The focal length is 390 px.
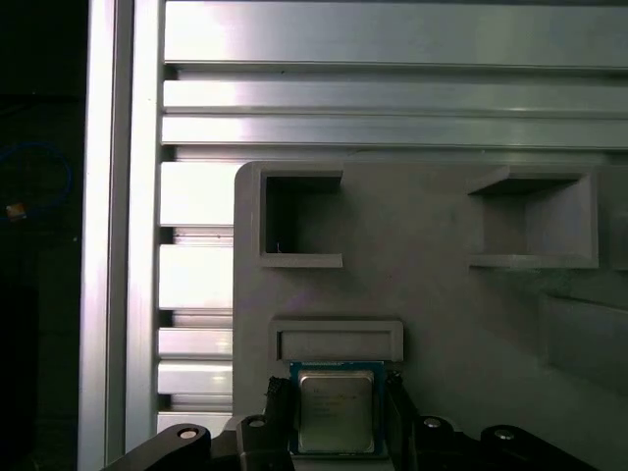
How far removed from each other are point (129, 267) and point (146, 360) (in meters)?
0.046

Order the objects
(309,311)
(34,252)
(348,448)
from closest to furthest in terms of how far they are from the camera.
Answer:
1. (348,448)
2. (309,311)
3. (34,252)

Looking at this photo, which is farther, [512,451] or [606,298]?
[606,298]

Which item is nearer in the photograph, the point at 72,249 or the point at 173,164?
the point at 173,164

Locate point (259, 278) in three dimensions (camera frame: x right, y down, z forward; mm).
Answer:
(-25, 17, 179)

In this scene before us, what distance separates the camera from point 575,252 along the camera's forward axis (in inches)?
5.73

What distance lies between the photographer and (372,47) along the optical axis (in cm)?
18.9

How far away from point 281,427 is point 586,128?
0.644ft

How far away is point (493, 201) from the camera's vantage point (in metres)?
0.179

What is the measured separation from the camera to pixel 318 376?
5.60 inches

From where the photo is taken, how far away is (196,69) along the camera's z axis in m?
0.192

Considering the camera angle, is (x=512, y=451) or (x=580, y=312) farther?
(x=580, y=312)

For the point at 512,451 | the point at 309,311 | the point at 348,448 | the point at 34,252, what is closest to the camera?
the point at 512,451

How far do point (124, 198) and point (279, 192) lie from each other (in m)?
0.080

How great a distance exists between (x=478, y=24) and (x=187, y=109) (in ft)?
0.490

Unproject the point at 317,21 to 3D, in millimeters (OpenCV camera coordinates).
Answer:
(1, -108, 189)

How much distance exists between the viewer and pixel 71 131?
1057mm

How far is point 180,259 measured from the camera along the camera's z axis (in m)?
0.187

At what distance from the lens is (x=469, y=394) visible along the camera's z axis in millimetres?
178

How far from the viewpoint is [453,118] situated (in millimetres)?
189

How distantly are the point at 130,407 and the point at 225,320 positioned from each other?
0.203 ft

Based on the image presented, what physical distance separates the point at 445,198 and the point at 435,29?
0.278ft

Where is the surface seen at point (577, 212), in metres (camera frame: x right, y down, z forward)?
(0.099, -0.011, 0.145)
